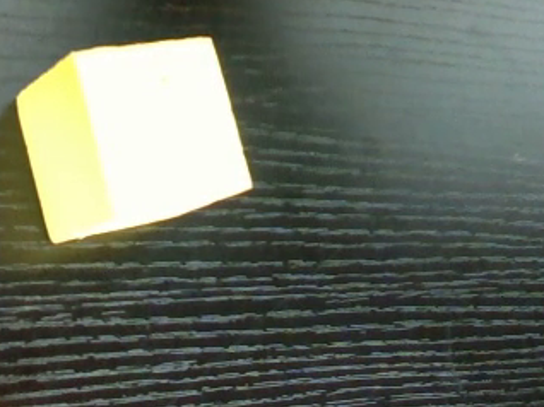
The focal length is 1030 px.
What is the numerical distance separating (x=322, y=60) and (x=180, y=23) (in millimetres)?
49

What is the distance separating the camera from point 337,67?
313 millimetres

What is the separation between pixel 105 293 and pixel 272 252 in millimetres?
52

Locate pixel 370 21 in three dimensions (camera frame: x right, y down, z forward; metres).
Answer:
(0.031, -0.058, 0.325)

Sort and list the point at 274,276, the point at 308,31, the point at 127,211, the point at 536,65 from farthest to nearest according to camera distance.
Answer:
1. the point at 536,65
2. the point at 308,31
3. the point at 274,276
4. the point at 127,211

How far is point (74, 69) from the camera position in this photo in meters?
0.22

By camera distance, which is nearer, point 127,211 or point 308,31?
point 127,211

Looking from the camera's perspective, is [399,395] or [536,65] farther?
[536,65]

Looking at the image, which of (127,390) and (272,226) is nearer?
(127,390)

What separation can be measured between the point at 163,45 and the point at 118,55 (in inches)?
0.47

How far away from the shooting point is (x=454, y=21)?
1.141ft

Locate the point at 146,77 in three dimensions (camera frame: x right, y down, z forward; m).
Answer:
(-0.028, -0.028, 0.227)

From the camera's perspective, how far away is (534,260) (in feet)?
1.12

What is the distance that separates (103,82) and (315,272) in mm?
96

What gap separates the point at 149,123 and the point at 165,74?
0.01 meters

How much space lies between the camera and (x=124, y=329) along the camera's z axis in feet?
0.83

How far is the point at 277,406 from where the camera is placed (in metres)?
0.27

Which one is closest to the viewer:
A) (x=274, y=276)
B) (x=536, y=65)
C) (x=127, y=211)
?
(x=127, y=211)

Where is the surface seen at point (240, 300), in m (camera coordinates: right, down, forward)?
(-0.008, 0.026, 0.274)

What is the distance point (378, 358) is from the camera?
29.7 centimetres

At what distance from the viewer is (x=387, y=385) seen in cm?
29.6

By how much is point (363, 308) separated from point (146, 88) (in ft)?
0.34

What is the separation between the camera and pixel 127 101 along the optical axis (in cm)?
22.3
